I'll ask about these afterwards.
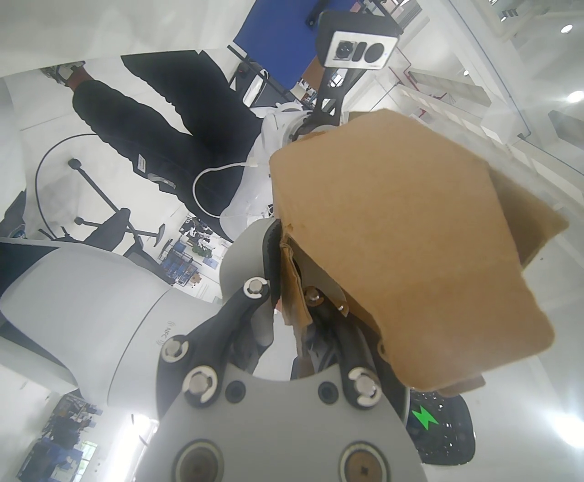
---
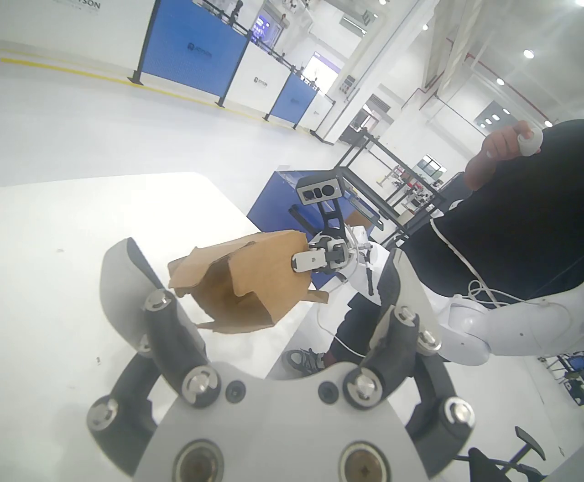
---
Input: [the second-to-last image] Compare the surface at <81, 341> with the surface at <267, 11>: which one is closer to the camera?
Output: The surface at <81, 341>
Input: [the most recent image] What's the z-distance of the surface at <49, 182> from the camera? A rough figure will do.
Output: 42 centimetres
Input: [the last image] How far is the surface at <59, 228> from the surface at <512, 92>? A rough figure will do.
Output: 793 centimetres
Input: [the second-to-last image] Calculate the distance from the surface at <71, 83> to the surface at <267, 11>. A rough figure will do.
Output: 75 centimetres
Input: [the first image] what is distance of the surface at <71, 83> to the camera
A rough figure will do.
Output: 68 centimetres
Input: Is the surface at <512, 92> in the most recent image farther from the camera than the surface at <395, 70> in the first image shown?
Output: No
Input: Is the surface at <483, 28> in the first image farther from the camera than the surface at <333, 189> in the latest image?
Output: Yes
